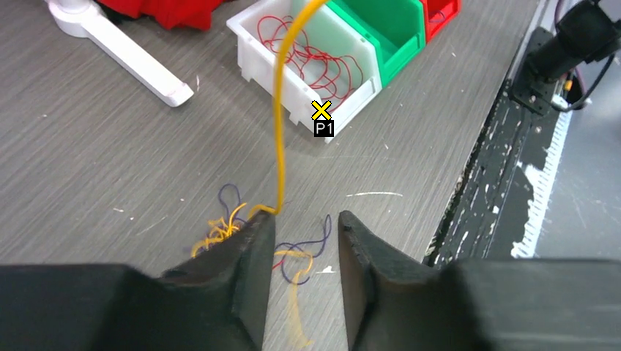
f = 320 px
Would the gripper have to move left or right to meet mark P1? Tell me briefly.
Aligning the TCP with mark P1 requires a shift to the right.

